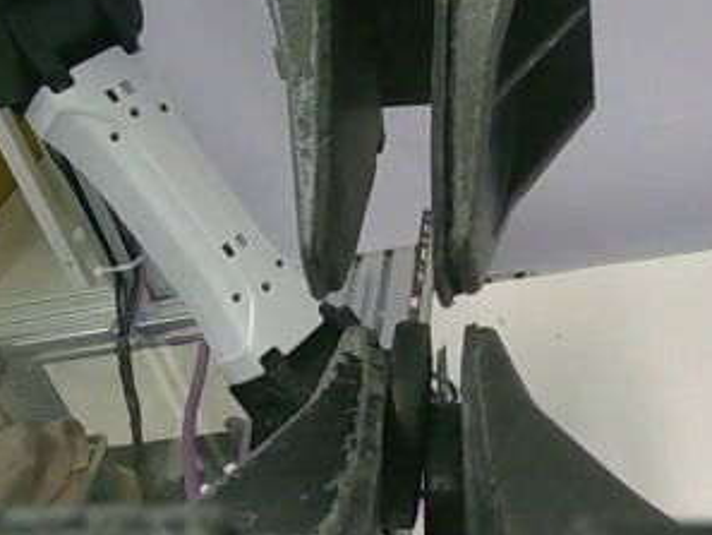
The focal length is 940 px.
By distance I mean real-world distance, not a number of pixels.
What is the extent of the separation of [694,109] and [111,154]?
501 millimetres

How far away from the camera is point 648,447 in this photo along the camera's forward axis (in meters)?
0.60

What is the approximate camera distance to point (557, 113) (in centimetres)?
20.6

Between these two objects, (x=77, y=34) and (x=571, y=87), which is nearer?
(x=571, y=87)

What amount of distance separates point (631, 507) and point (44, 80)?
47.1 cm

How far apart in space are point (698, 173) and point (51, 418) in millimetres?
731

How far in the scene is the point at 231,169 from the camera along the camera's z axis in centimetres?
85.5

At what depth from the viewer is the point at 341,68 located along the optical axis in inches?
7.03

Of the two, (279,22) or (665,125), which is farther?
(665,125)

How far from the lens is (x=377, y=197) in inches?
34.03

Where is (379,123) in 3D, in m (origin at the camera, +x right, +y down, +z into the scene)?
(0.006, -0.032, 0.206)

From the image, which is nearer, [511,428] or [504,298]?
[511,428]

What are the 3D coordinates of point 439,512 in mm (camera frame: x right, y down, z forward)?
(11, 31, 118)

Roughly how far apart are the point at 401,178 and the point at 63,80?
40.4cm

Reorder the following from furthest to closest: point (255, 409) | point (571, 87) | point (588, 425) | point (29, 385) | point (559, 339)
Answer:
point (29, 385) > point (559, 339) > point (588, 425) > point (255, 409) > point (571, 87)

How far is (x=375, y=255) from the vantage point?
890mm

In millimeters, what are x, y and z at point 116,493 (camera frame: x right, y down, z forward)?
(-247, 234, 1002)

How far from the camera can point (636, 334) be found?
69.1 centimetres

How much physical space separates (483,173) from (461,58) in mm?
21

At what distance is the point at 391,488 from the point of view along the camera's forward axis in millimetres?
122

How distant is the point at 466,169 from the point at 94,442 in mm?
947

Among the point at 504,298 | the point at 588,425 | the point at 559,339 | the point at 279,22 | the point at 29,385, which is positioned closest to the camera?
the point at 279,22

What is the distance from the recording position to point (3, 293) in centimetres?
268.3
